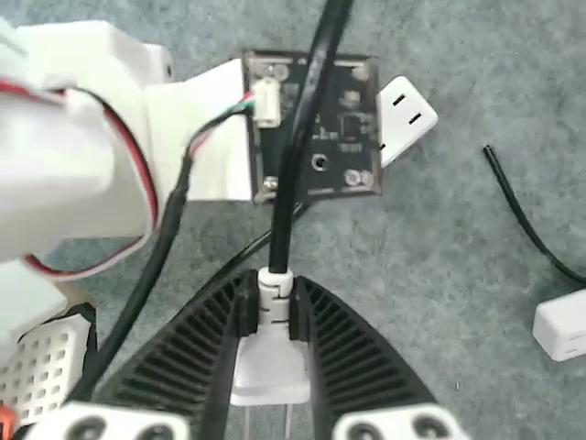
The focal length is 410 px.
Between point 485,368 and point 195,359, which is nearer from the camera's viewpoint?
point 195,359

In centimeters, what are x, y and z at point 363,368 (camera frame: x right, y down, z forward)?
(1.3, 3.2, 9.1)

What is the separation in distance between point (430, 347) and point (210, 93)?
0.20m

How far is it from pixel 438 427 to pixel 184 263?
19.0 cm

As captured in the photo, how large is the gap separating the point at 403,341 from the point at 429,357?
19 millimetres

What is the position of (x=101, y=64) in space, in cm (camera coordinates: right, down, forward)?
(-5.9, -4.5, 12.1)

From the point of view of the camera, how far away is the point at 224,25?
221 mm

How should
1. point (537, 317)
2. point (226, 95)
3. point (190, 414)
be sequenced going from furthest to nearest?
point (537, 317)
point (226, 95)
point (190, 414)

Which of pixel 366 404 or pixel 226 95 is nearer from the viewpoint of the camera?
pixel 366 404

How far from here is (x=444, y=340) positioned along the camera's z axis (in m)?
0.24

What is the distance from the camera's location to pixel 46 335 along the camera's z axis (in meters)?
0.23

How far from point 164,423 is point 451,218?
0.649ft

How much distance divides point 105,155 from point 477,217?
0.639 ft

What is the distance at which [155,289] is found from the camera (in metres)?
0.24

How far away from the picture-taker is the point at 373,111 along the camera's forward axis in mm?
115

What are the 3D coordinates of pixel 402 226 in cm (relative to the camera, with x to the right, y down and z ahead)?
(5.7, 0.4, 23.5)

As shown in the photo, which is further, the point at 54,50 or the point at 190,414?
the point at 54,50

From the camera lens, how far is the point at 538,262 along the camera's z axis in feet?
0.78

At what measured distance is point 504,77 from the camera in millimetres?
223

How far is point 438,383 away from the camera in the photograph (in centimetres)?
24.9

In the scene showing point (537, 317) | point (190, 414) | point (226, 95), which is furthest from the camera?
point (537, 317)

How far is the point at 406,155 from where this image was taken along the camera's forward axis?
22.9 centimetres

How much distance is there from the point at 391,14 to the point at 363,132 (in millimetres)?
137
